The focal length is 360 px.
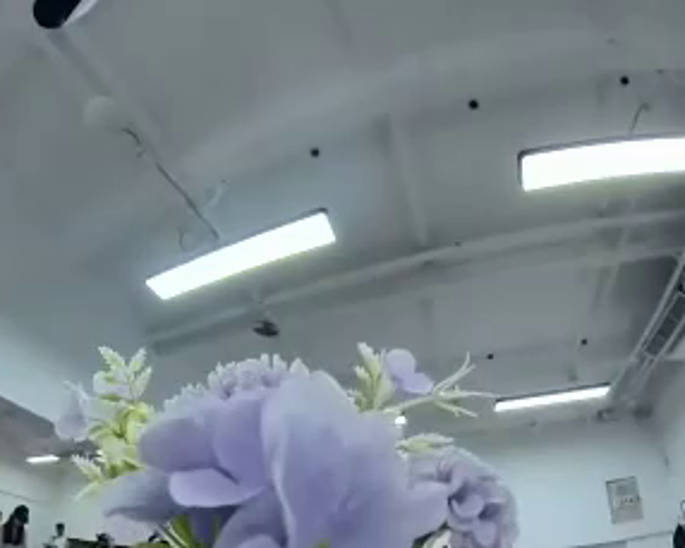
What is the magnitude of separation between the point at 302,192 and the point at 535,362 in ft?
11.47

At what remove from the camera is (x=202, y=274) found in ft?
7.59

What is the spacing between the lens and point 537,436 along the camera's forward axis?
4941 mm

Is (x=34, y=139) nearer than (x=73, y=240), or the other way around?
(x=34, y=139)

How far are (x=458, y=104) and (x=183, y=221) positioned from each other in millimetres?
2311

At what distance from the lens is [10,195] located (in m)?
2.57

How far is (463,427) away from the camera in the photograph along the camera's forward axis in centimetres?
516.2

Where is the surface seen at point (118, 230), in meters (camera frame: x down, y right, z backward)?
(-0.511, -1.972, -3.011)

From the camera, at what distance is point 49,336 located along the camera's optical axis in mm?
2518

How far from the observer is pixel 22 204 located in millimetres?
2650

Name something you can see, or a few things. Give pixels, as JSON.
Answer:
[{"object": "flowers", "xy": [279, 484]}]

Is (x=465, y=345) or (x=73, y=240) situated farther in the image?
(x=465, y=345)

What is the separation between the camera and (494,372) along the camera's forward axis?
4570 mm

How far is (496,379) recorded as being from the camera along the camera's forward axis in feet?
15.32

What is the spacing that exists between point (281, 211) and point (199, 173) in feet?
2.40

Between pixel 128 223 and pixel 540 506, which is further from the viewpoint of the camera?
pixel 540 506

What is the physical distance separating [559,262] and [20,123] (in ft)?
14.84

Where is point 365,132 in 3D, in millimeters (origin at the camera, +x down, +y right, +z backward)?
(-1035, 185, -2823)
